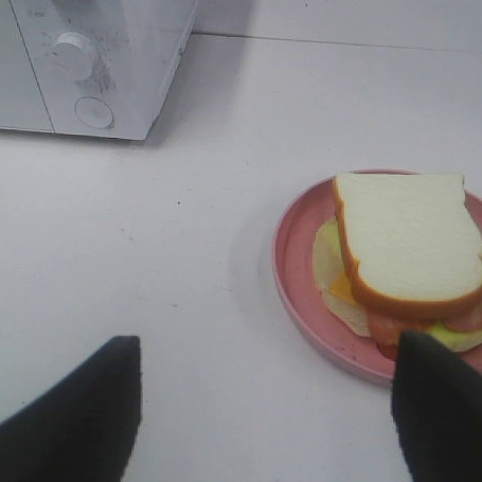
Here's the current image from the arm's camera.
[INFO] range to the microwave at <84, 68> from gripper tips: 0.40 m
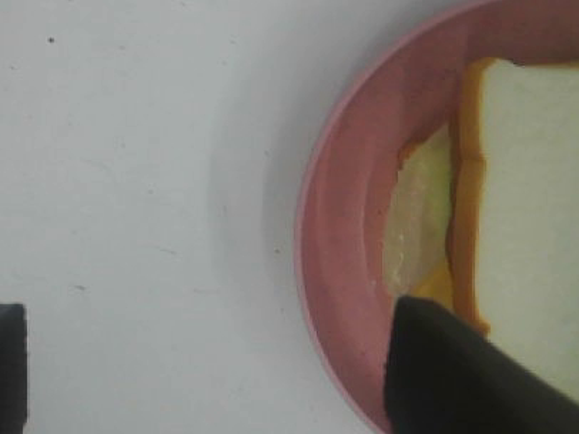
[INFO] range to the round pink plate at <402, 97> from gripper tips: 0.20 m
